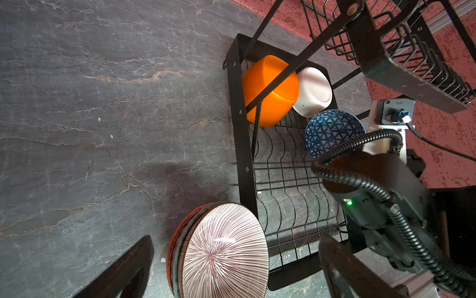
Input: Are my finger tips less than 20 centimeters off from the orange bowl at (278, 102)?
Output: no
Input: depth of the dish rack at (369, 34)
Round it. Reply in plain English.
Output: It's roughly 13 centimeters from the lens.
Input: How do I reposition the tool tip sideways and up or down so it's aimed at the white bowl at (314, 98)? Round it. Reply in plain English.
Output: Translate 18 centimeters right and 1 centimeter up.
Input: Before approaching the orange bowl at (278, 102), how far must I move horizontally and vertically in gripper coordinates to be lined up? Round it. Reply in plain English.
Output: You'd move 7 centimeters right and 2 centimeters up.
